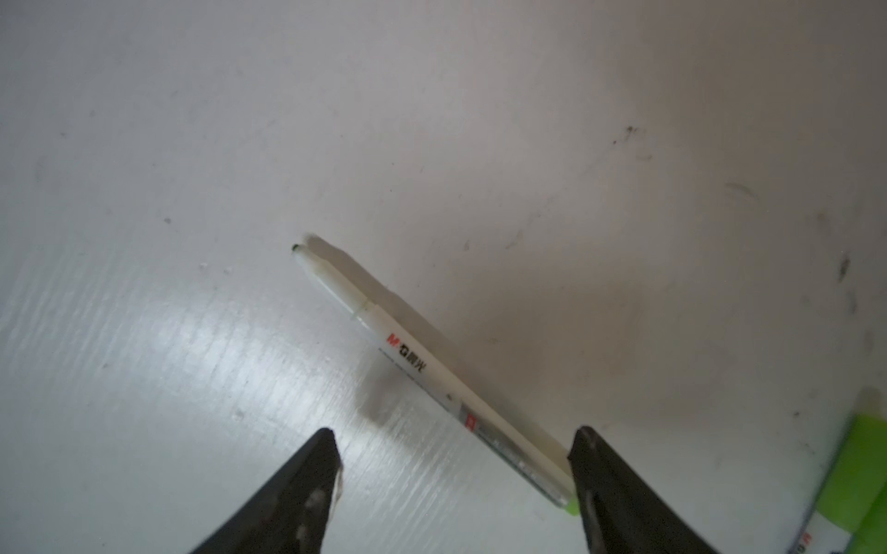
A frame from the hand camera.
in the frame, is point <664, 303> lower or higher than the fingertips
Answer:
higher
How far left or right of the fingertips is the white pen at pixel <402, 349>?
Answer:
left: 0.016 m
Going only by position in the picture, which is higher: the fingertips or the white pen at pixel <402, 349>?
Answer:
the white pen at pixel <402, 349>
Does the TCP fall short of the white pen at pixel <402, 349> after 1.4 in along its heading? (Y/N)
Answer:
N
